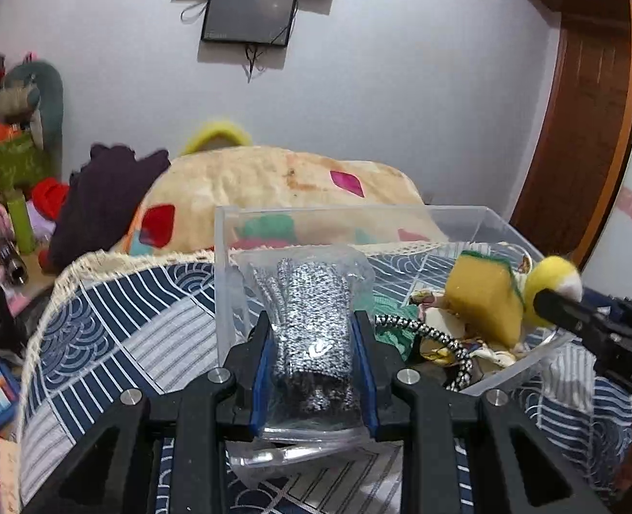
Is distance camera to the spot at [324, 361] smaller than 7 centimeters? no
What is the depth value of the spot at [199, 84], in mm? 1145 millimeters
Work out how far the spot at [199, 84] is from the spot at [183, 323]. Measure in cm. 134.8 centimeters
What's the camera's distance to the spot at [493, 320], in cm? 13.9 centimeters
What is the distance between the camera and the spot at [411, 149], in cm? 160.1 centimeters
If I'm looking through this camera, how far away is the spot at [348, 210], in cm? 22.3 centimeters
